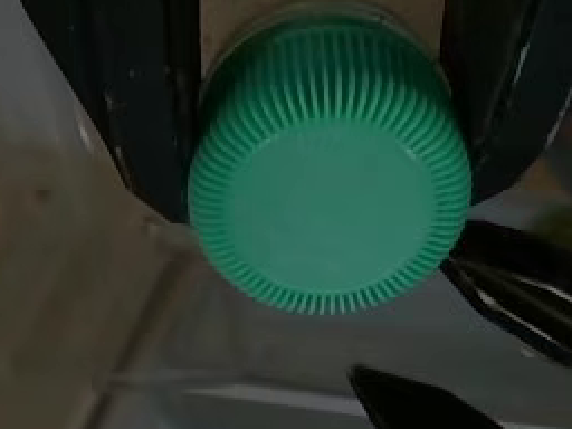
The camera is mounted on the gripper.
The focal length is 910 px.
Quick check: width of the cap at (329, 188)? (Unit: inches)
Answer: 1.1 in.
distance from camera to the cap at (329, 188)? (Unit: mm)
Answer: 90 mm.
